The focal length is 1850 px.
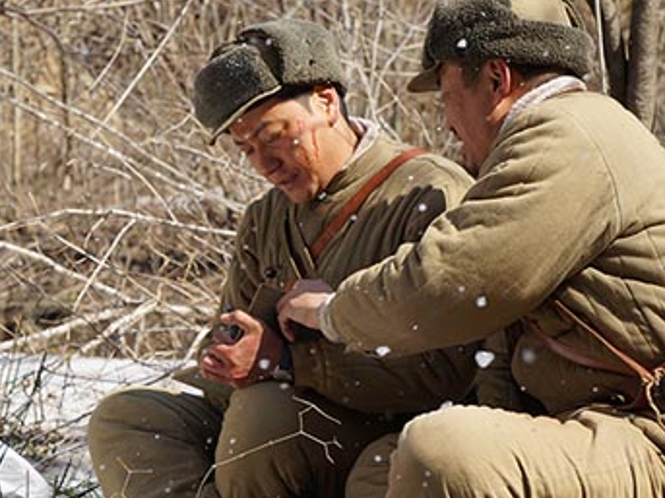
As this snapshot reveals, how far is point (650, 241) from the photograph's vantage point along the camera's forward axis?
11.8 ft

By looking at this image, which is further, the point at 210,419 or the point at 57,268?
the point at 57,268

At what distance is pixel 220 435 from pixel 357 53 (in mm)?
3802

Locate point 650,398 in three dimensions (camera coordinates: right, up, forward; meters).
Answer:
(0.61, -0.29, 3.56)

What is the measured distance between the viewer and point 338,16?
8.54 meters

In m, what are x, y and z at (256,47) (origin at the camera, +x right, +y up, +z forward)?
(-0.18, 0.47, 4.34)

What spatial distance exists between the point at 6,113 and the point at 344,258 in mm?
5448

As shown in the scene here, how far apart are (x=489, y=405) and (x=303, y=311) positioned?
45cm

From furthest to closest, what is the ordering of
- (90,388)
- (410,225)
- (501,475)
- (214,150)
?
(214,150), (90,388), (410,225), (501,475)

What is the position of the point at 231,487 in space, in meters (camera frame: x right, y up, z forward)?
(-0.23, -0.55, 4.28)

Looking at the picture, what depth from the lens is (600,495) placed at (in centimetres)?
346

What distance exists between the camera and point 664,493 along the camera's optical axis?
11.6ft

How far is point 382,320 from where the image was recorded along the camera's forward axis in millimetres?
3707

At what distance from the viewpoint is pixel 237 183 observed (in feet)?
24.3

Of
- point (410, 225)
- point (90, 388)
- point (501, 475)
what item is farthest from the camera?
point (90, 388)

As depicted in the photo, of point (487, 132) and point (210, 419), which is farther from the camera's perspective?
point (210, 419)

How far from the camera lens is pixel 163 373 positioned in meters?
6.23

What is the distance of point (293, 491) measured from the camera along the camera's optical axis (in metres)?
4.30

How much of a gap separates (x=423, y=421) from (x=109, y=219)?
4330 mm

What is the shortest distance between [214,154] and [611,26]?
2614 millimetres

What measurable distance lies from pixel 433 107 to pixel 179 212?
1828 millimetres

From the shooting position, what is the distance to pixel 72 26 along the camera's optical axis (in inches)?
360
